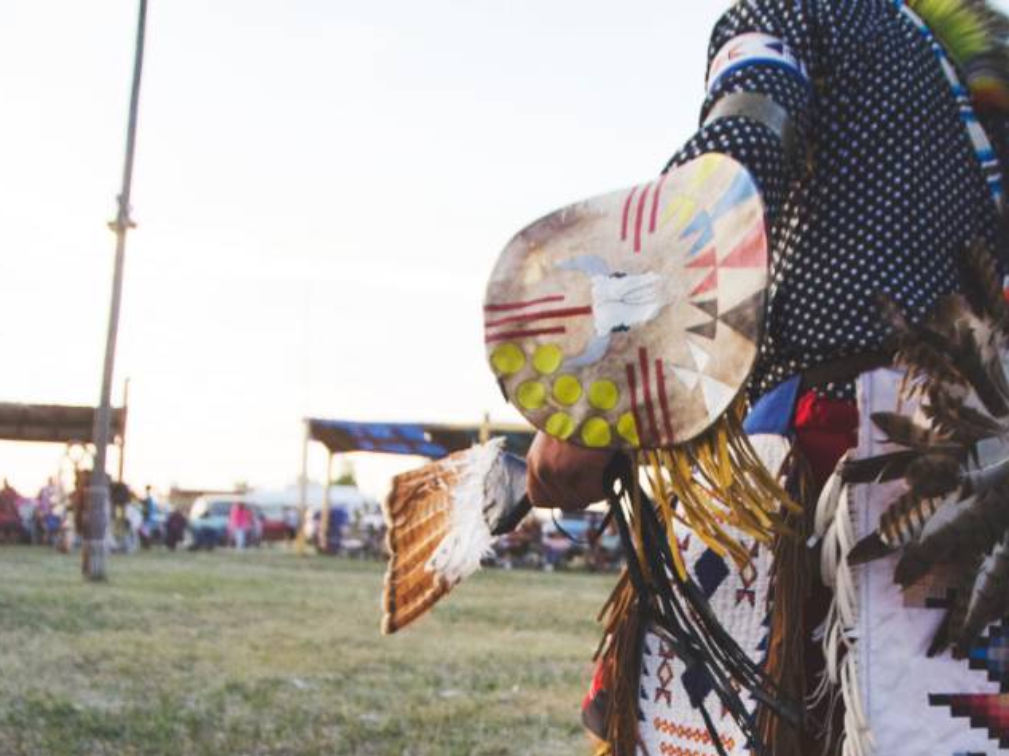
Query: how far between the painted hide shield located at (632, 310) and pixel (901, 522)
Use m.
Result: approx 0.458 metres
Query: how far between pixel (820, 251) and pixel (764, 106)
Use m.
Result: approx 0.271 metres
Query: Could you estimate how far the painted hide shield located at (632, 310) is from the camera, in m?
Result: It's about 1.901 metres away.
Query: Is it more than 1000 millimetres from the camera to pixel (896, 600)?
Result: Yes.
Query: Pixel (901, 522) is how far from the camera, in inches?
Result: The depth is 77.5 inches.
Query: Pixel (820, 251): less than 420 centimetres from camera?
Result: Yes.
